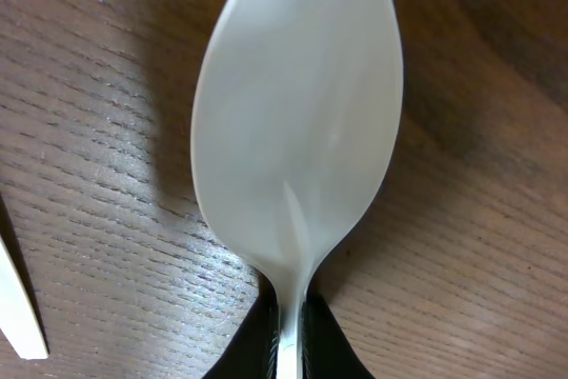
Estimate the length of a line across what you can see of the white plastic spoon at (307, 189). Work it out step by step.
Physical size ≈ 4.0 cm
Opposite edges: (196, 189), (377, 189)
Apparent size = 377 − 196 = 181 px
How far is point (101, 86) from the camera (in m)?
0.07
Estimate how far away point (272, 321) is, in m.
0.08
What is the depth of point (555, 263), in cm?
9.6
